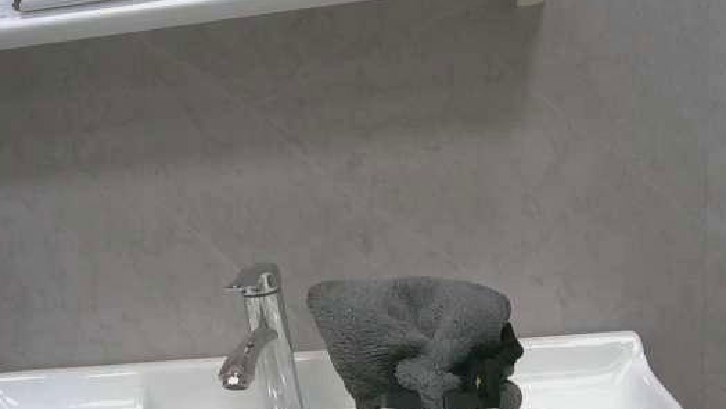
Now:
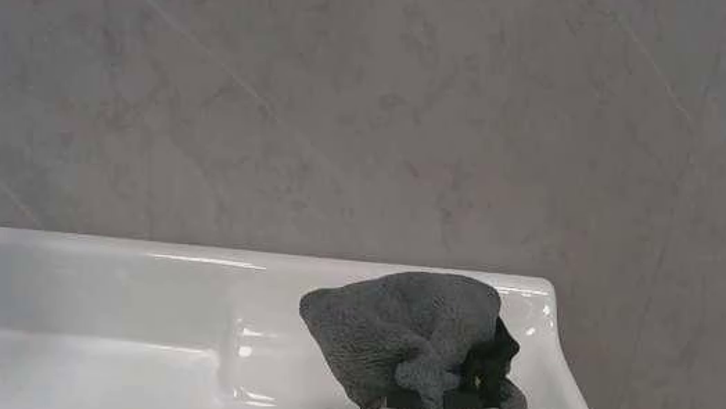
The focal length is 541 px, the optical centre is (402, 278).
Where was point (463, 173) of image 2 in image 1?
[570, 277]
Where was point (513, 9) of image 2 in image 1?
[582, 185]
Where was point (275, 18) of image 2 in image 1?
[454, 214]
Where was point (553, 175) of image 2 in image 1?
[624, 268]
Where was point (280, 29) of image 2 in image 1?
[457, 219]
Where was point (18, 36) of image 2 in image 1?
[321, 247]
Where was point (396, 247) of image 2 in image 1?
[537, 326]
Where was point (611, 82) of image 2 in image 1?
[647, 212]
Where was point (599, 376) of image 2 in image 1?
[683, 389]
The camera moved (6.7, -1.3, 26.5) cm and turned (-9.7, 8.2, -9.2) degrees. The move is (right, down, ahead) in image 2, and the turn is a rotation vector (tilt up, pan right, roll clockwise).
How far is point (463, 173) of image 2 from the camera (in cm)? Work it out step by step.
Same point in image 1: (570, 277)
Lens distortion: small
With the camera's turn undone = (570, 277) rotated by (9.7, -8.2, 9.2) degrees = (495, 207)
Shift in y = 207 - 173 = 34 px
Pixels from centre = 207 - 278 = -71 px
Depth = (focal length × move down - pixels from centre × move ahead) / shift = (541 × (-1.3) - (-71) × 26.5) / 34 = (-703.3 - (-1881.5)) / 34 = 1178.2 / 34 = 34.7 cm
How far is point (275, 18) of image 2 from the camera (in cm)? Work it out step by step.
Same point in image 1: (454, 214)
Lens distortion: small
With the camera's turn undone = (454, 214) rotated by (9.7, -8.2, 9.2) degrees = (394, 122)
Shift in x = 394 - 275 = 119 px
Pixels from centre = 394 - 402 = -8 px
Depth = (focal length × move right - pixels from centre × move ahead) / shift = (541 × 6.7 - (-8) × 26.5) / 119 = (3624.7 - (-212)) / 119 = 3836.7 / 119 = 32.2 cm
